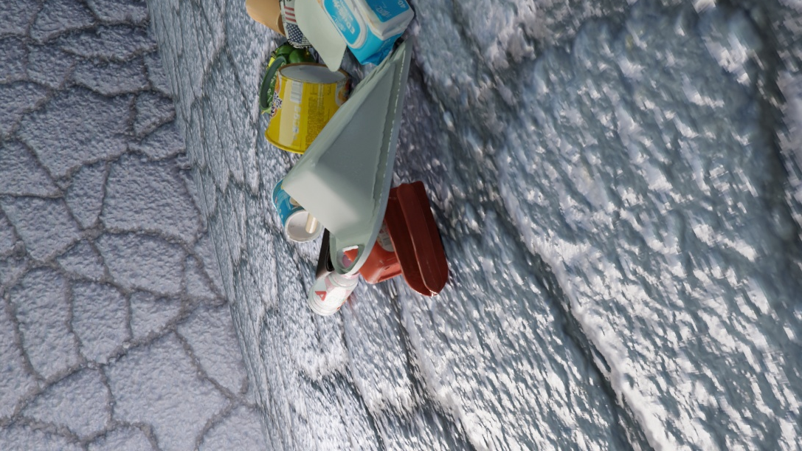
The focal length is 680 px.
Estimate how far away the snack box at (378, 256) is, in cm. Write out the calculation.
Edges: (383, 223), (371, 283)
Actual size: about 8.5 cm
Apparent size = sqrt((383 - 371)^2 + (283 - 223)^2) = 61 px
Depth = focal length * actual size / apparent size = 680 * 8.5 / 61 = 94.8 cm
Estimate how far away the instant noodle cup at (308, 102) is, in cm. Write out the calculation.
Edges: (317, 63), (298, 153)
Actual size: about 14.3 cm
Apparent size = sqrt((317 - 298)^2 + (153 - 63)^2) = 92 px
Depth = focal length * actual size / apparent size = 680 * 14.3 / 92 = 105.7 cm
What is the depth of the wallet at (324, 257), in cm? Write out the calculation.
Edges: (326, 229), (316, 279)
Actual size: about 8.5 cm
Apparent size = sqrt((326 - 316)^2 + (279 - 229)^2) = 51 px
Depth = focal length * actual size / apparent size = 680 * 8.5 / 51 = 113.3 cm
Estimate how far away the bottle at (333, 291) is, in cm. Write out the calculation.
Edges: (357, 273), (326, 316)
Actual size: about 9.6 cm
Apparent size = sqrt((357 - 326)^2 + (316 - 273)^2) = 53 px
Depth = focal length * actual size / apparent size = 680 * 9.6 / 53 = 123.2 cm
